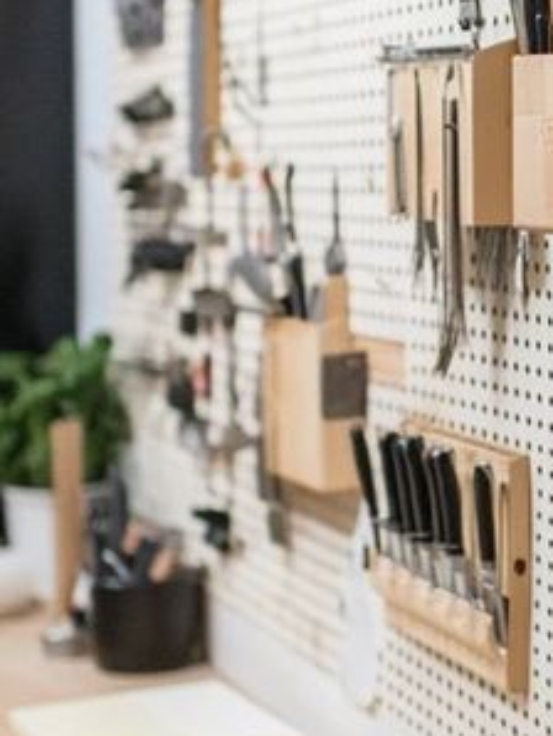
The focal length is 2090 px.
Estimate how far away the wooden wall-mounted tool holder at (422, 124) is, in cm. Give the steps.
Edges: (463, 48), (463, 231)
Real span parallel to the image plane ≈ 16.7 cm
Span in the image = 231 − 48 = 183 px
Depth = focal length × real span ÷ span in the image = 2090 × 16.7 ÷ 183 = 190.7 cm
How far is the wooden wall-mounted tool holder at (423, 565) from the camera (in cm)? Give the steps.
Edges: (406, 422), (518, 702)
Real span parallel to the image plane ≈ 28.5 cm
Span in the image = √((518 − 406)² + (702 − 422)²) = 302 px
Depth = focal length × real span ÷ span in the image = 2090 × 28.5 ÷ 302 = 197.2 cm
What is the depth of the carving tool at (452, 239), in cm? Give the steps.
Edges: (454, 71), (450, 365)
Real span parallel to the image plane ≈ 28.9 cm
Span in the image = √((454 − 450)² + (365 − 71)²) = 294 px
Depth = focal length × real span ÷ span in the image = 2090 × 28.9 ÷ 294 = 205.4 cm
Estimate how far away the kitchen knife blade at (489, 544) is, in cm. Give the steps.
Edges: (478, 463), (496, 642)
Real span parallel to the image plane ≈ 16.8 cm
Span in the image = √((496 − 478)² + (642 − 463)²) = 180 px
Depth = focal length × real span ÷ span in the image = 2090 × 16.8 ÷ 180 = 195.1 cm
